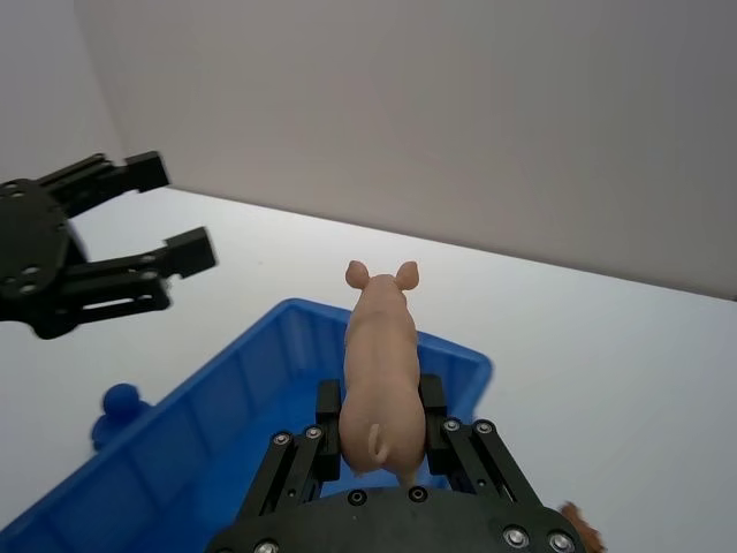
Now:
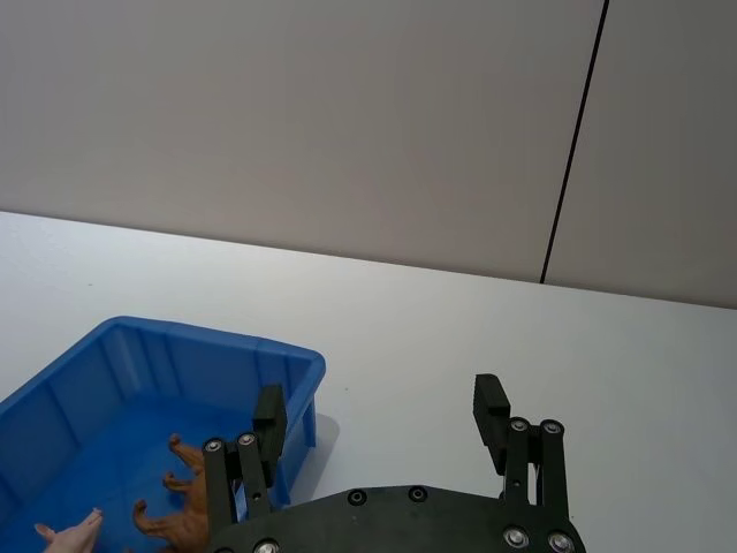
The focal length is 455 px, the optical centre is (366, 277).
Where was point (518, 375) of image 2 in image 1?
[713, 407]
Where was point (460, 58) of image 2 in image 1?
[666, 34]
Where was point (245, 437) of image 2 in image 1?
on the gripper
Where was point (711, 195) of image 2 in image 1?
out of view
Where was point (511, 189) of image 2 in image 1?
[716, 188]
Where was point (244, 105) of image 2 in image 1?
[412, 96]
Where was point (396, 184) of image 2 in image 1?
[569, 180]
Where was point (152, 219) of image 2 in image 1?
[315, 206]
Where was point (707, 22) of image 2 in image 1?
out of view
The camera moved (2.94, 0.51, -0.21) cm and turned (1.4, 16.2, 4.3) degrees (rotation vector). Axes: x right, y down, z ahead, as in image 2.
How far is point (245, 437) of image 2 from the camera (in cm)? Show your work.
Same point in image 1: it moves with the camera, so can't triangulate
Estimated depth ≈ 15.1 cm
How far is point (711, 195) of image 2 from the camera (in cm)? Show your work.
Same point in image 1: out of view, so can't triangulate
Estimated depth ≈ 43.7 cm
